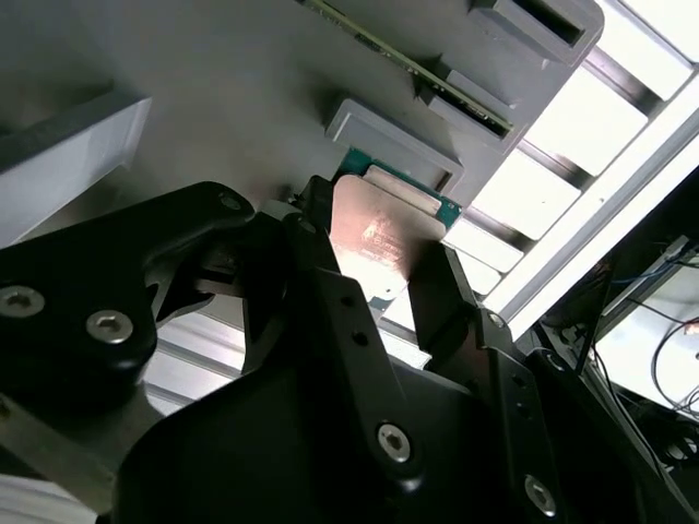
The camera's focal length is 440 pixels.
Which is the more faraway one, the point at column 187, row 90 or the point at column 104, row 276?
point at column 187, row 90

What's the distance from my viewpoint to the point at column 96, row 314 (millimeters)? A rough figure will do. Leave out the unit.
65

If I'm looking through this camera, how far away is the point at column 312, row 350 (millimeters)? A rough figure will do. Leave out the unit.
77

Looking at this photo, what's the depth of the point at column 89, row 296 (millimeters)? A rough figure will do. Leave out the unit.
67

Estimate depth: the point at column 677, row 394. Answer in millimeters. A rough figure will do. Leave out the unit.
1334

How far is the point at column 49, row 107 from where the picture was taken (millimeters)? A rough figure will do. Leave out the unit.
176

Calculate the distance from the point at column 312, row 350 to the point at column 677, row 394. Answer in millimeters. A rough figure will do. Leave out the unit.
1678

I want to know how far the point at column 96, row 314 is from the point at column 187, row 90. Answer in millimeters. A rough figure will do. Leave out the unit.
135

